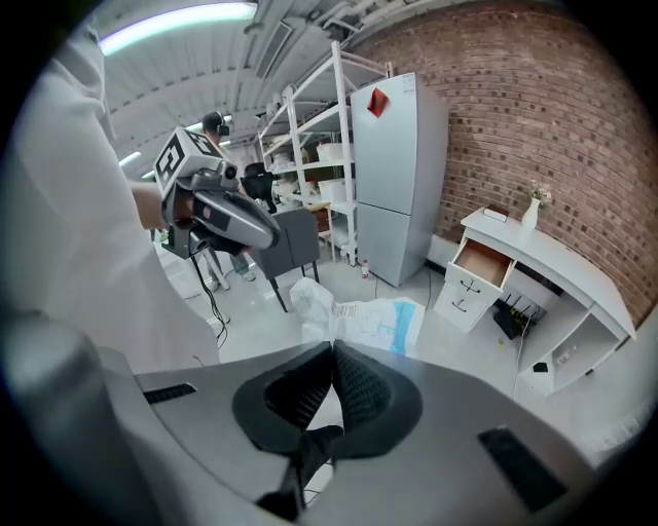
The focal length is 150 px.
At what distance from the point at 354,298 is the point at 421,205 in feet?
3.12

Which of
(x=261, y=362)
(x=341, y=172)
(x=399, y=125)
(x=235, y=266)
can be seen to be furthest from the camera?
(x=341, y=172)

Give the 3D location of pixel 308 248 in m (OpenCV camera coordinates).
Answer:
(-0.143, -0.105, 1.044)

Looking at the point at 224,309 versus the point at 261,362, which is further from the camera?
the point at 224,309

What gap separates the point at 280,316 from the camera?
1.32 meters

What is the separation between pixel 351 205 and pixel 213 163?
1.34m

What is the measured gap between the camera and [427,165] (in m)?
0.86

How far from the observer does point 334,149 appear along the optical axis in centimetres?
130.5

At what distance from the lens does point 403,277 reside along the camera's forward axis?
4.599 ft

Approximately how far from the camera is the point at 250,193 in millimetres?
2000

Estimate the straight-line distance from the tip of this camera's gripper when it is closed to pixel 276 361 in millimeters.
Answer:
40

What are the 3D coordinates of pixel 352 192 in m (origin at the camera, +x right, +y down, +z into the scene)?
(0.197, -0.641, 1.329)

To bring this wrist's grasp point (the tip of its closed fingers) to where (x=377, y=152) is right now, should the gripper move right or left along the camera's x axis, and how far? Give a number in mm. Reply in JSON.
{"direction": "right", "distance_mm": 346}

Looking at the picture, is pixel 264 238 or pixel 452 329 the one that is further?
pixel 452 329

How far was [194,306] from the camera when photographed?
148.4 cm

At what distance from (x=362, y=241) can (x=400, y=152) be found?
88.0cm

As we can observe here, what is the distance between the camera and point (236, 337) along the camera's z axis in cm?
116.7

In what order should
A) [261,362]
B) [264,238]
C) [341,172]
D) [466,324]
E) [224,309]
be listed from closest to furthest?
[261,362]
[264,238]
[466,324]
[224,309]
[341,172]

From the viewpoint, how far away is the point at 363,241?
60.46 inches

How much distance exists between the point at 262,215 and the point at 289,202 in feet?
9.69

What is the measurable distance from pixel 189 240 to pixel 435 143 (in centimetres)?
140.5

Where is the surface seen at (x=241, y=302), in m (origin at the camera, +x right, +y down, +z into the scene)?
(-0.937, 0.409, 1.496)

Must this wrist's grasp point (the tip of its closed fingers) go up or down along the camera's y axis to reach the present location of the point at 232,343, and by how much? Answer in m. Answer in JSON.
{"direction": "down", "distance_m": 0.625}

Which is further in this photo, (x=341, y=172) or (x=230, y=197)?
(x=341, y=172)

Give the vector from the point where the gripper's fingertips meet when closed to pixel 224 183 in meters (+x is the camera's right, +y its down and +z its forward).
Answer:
(-0.141, -0.166, 0.075)

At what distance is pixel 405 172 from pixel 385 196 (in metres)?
0.25

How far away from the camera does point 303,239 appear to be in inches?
38.35
